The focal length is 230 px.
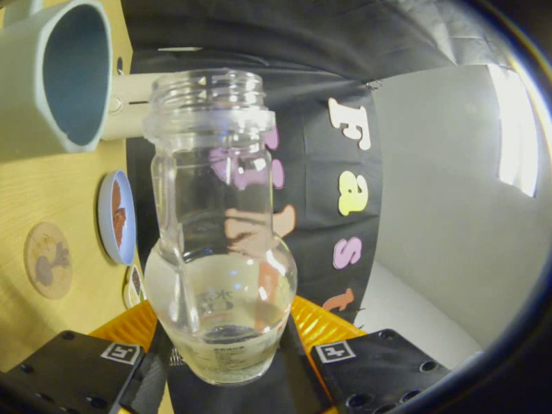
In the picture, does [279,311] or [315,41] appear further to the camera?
[315,41]

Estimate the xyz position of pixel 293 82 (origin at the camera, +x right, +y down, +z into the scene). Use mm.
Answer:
(125, -740, 1023)

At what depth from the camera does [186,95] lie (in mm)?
58

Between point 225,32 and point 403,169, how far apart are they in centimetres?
151.4

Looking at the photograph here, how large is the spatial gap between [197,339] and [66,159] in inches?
12.58

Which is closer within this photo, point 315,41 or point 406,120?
point 315,41

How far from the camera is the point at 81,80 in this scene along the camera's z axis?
0.248ft

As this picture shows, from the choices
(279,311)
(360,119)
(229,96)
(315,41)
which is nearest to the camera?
(229,96)

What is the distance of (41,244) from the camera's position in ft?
0.44

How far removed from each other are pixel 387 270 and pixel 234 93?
85.08 inches

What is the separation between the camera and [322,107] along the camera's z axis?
113.0cm

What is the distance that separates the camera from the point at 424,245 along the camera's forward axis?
1457 millimetres

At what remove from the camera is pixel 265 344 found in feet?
0.28

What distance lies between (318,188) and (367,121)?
2.393 feet

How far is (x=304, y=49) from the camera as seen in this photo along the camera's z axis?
0.77m

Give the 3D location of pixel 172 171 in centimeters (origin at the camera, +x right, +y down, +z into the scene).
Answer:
(-3.2, -1.3, 6.6)

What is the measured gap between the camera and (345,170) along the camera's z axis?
1.22 m

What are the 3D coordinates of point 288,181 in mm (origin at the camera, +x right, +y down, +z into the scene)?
(60, -131, 1015)

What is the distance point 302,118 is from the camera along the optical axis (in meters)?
1.06

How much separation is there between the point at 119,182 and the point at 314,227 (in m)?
0.89

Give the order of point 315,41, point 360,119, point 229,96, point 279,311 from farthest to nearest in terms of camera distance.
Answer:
1. point 360,119
2. point 315,41
3. point 279,311
4. point 229,96

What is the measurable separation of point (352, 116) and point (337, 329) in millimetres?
1444

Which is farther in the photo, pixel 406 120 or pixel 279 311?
pixel 406 120
